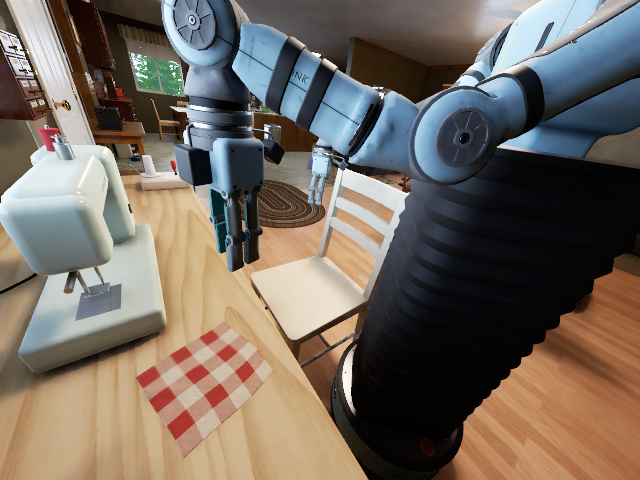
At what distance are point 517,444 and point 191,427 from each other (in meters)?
1.42

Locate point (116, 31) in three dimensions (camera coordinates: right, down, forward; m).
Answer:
(-4.648, -4.763, 5.129)

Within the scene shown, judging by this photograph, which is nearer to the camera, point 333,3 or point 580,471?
point 580,471

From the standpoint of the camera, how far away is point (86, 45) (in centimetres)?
334.4

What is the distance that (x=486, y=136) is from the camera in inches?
7.90

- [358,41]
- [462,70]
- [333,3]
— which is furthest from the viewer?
[462,70]

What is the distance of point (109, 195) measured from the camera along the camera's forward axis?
51.6 centimetres

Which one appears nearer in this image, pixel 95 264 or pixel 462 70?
pixel 95 264

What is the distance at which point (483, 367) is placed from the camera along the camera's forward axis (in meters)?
0.58

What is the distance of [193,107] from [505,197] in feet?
1.51

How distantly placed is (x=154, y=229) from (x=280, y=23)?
16.799 ft

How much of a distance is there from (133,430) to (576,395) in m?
2.00

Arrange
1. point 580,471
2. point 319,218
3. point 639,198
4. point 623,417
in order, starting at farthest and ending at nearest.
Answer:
point 319,218
point 623,417
point 580,471
point 639,198

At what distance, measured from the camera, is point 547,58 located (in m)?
0.20

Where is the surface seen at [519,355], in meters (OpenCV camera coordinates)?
(0.475, 0.275, 0.535)

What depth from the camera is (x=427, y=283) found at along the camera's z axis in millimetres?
487

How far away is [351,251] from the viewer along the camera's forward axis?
7.322 ft

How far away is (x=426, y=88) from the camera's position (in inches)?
225.72

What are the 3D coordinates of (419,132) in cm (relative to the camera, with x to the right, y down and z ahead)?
(9.1, -9.8, 20.4)

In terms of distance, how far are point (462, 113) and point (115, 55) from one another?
8.26 m

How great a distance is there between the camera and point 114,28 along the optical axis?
5.09 metres

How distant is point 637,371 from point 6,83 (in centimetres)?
348.8
